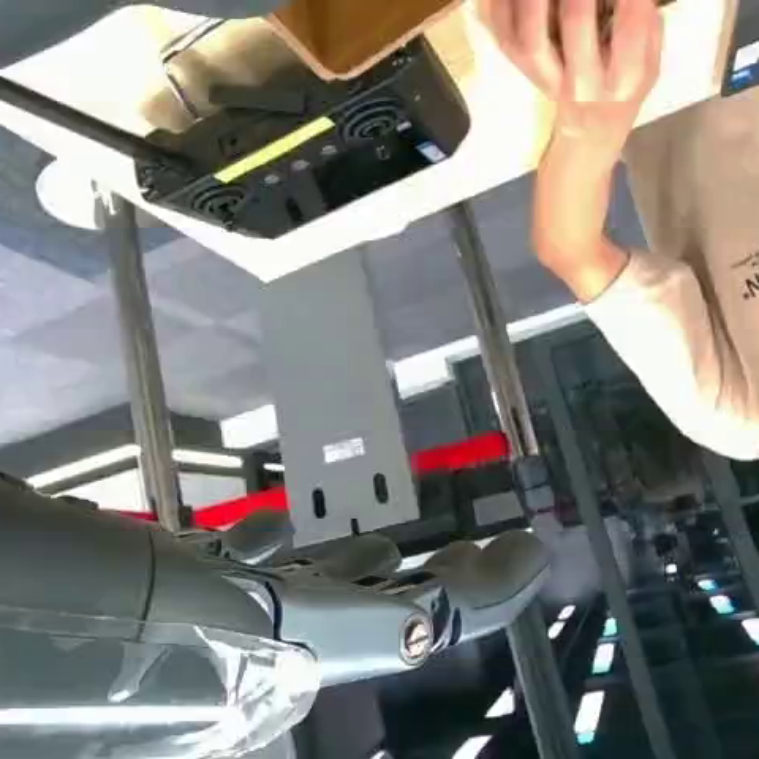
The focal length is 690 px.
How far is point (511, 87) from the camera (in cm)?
48.1
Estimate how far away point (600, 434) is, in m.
3.541
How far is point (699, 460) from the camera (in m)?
3.369
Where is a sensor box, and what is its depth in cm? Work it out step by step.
Position in the image: (309, 139)
Endpoints: (154, 203), (445, 71)
Size in the image = √((445 - 154)² + (203 - 71)²) = 320 px
True size ≈ 18.7 cm
Depth = focal length · true size / size in the image = 690 · 18.7 / 320 = 40.3 cm
